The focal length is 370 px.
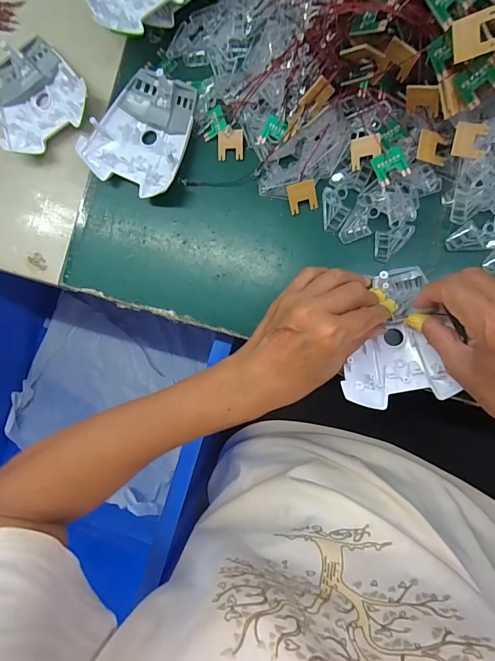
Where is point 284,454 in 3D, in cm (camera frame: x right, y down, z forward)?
(4.2, 14.0, 42.0)

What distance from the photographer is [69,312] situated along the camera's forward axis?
0.77 meters

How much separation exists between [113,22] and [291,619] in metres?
0.48

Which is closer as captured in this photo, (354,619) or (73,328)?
(354,619)

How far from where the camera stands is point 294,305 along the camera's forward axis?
0.884 feet

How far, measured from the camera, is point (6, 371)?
750 mm

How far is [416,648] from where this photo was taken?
0.717ft

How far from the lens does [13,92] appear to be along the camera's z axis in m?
0.39

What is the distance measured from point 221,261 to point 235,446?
0.774 feet

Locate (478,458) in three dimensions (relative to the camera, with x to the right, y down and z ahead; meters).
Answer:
(0.299, 0.165, 0.482)

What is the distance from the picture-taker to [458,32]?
9.89 inches

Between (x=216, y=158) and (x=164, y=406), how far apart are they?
0.780 ft

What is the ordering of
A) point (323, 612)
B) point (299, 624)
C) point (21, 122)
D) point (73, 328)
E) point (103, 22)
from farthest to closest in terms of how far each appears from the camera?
point (73, 328) → point (21, 122) → point (103, 22) → point (323, 612) → point (299, 624)

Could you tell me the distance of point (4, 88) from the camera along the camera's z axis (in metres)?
0.38

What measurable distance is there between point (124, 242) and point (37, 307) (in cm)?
51.3

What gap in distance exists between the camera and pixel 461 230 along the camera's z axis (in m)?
0.32

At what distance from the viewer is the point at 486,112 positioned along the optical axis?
300 mm

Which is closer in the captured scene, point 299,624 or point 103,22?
point 299,624

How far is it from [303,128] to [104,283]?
23.6 cm

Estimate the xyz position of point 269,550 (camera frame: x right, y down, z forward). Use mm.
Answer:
(18, 182, 308)

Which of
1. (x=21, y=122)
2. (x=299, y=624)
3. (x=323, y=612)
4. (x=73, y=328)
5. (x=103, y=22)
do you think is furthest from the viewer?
(x=73, y=328)

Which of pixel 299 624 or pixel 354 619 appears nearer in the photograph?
pixel 299 624

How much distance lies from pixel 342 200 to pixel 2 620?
0.38 m
